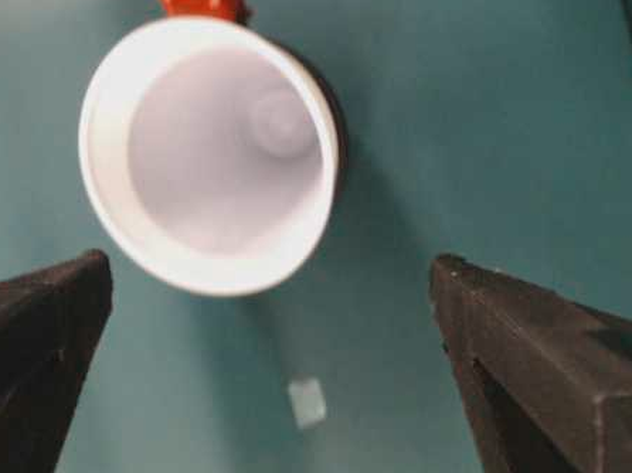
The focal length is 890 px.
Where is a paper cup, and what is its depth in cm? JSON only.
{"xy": [207, 153], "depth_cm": 30.2}
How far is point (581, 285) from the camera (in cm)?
33.4
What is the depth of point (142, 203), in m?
0.273
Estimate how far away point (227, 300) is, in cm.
34.5
